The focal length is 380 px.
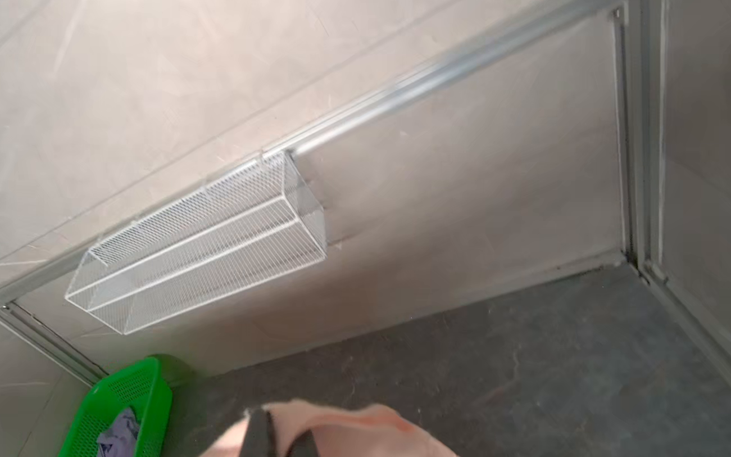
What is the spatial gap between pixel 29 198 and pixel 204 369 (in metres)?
0.543

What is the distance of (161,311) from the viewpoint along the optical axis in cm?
61.7

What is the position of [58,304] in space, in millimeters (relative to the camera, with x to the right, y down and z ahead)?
(-685, 162, 726)

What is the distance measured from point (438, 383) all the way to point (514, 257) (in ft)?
0.824

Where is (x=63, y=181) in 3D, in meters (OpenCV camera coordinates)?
(-0.515, -0.074, 0.549)

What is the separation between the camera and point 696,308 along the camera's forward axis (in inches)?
25.50

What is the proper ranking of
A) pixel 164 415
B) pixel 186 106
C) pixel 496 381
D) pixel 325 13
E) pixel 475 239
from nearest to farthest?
pixel 325 13 → pixel 186 106 → pixel 496 381 → pixel 475 239 → pixel 164 415

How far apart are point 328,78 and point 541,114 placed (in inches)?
11.94

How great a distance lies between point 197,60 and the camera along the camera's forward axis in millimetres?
468

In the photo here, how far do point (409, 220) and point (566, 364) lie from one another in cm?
29.7

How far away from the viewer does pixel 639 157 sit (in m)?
0.626

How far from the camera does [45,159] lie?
1.705ft

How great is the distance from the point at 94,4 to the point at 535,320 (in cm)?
79.0

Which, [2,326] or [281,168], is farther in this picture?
[2,326]

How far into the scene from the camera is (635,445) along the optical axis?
559mm

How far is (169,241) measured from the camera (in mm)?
567

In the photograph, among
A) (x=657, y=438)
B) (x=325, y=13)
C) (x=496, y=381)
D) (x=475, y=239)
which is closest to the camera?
(x=325, y=13)

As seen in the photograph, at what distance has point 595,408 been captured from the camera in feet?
1.960

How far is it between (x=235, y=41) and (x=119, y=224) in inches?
15.44

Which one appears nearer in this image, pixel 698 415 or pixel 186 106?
pixel 186 106

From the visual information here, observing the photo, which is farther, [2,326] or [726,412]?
[2,326]

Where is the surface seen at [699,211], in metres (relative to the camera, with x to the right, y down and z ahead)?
(0.416, -0.023, 0.595)

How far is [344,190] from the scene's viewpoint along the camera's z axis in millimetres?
626
